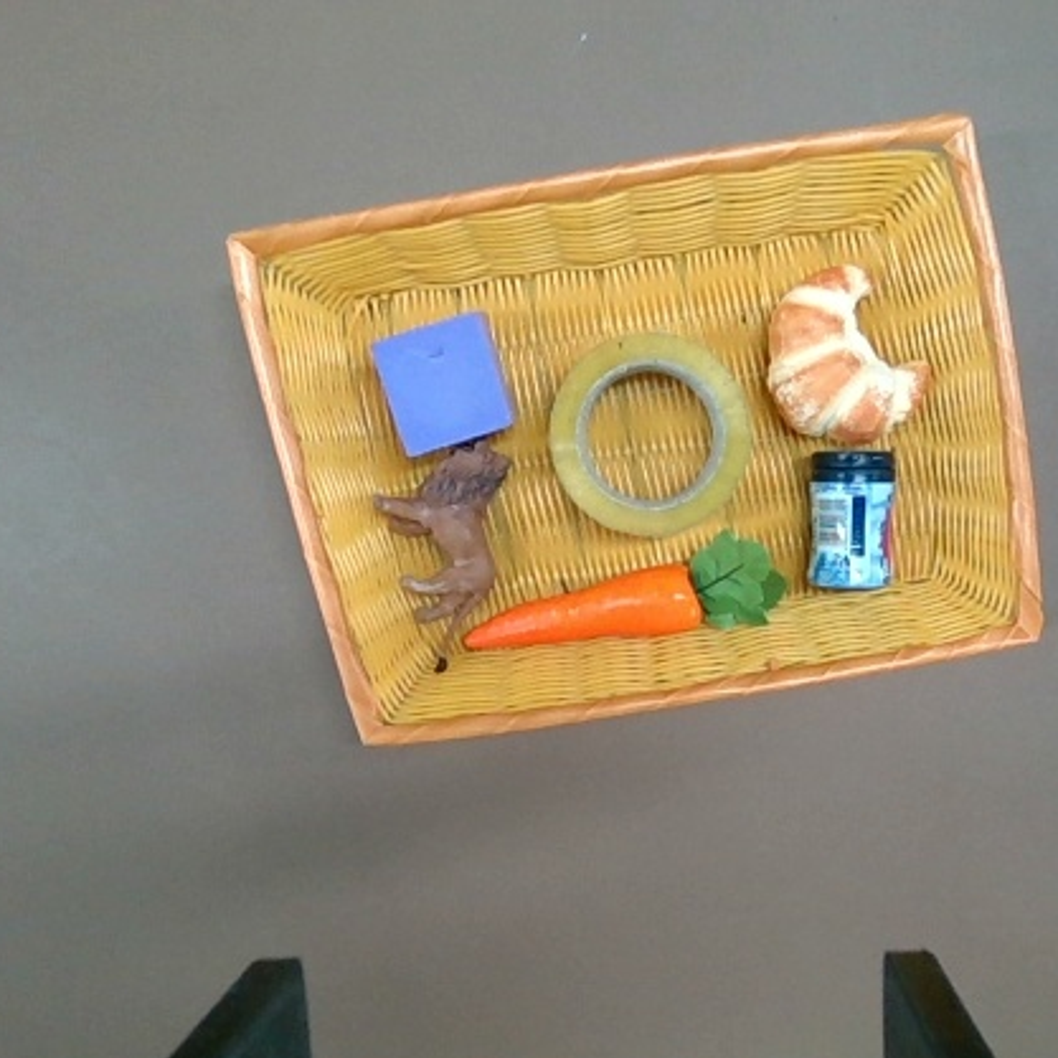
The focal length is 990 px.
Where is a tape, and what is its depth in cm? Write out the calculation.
Location: (625, 356)
Endpoints: (652, 333), (652, 536)
Size in the image = 536 - 333 = 203 px
Actual size ~ 11.8 cm
Depth = focal length * actual size / size in the image = 990 * 11.8 / 203 = 57.5 cm
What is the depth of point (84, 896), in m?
0.63
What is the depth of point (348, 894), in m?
0.63
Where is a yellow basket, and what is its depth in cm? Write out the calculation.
Location: (688, 247)
Endpoints: (290, 495), (1016, 374)
Size in the image = sqrt((1016 - 290)**2 + (495 - 374)**2) = 736 px
Actual size ~ 39.8 cm
Depth = focal length * actual size / size in the image = 990 * 39.8 / 736 = 53.5 cm
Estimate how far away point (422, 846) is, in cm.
62.9
